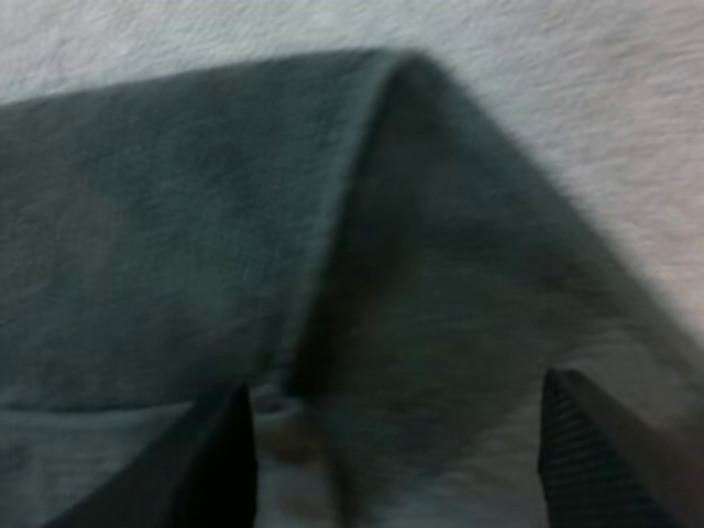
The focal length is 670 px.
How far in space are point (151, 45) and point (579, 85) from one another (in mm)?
104

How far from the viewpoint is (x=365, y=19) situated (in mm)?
163

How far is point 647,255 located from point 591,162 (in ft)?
0.084

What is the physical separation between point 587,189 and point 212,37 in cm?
9.8

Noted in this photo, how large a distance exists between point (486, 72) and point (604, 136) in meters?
0.032

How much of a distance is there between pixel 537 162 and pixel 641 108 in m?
0.026

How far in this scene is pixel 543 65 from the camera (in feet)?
0.523

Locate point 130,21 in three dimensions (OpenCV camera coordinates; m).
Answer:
(-0.057, -0.062, 0.167)

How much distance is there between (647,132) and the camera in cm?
15.7

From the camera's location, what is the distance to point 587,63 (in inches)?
6.24

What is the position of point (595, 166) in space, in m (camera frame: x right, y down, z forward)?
(0.055, -0.025, 0.158)

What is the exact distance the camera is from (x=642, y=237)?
158mm

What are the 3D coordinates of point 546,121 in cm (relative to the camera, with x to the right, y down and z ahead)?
(4.4, -3.6, 15.9)

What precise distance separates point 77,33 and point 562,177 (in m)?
0.124

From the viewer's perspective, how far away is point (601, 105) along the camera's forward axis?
158 mm

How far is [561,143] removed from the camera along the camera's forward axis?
0.159 meters

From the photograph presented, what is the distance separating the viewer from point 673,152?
0.515ft

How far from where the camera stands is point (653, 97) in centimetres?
15.7
